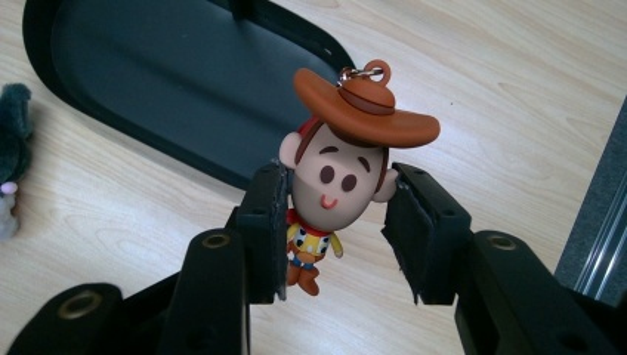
1. Estimate the true distance between the spot at (93,157) and the spot at (354,185). (in metres)
~0.285m.
2. Estimate the true distance between the spot at (255,22) and the spot at (590,256). (in metres)
~1.235m.
3. Estimate the true distance between the spot at (438,170) and the spot at (99,281). (in metres)
~0.322m.
4. Could you figure out which of the spot at (552,28) and the spot at (354,185) is farther away?
The spot at (552,28).
